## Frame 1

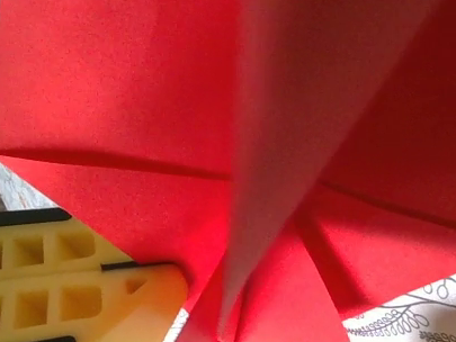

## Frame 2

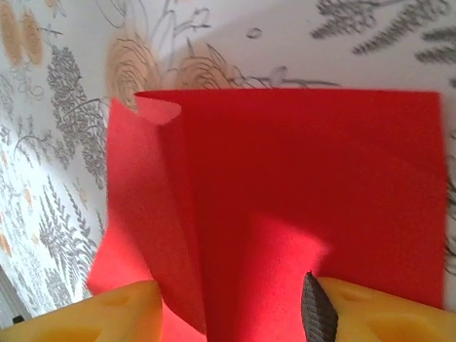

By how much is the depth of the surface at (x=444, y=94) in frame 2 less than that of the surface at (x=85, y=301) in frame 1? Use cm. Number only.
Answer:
6
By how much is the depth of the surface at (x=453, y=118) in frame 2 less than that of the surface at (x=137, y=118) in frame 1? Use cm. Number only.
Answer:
2
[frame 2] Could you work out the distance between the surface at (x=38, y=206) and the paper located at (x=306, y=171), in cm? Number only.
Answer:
26
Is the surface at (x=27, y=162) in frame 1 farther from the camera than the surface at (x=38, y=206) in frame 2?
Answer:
No
